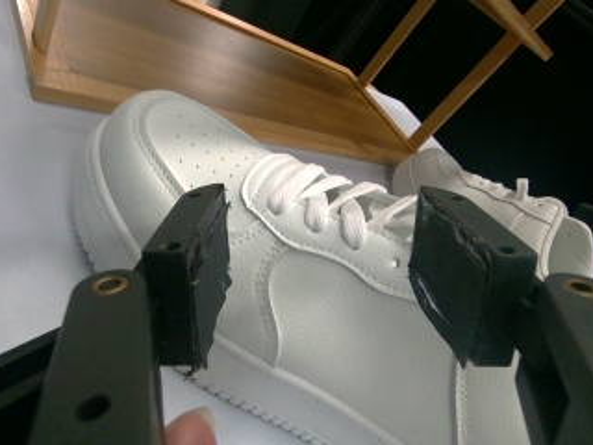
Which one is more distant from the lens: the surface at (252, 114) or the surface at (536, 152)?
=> the surface at (536, 152)
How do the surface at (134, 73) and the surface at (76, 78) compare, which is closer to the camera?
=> the surface at (76, 78)
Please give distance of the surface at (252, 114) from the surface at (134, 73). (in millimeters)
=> approx. 103mm
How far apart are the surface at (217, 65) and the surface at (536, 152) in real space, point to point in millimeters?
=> approx. 1123mm
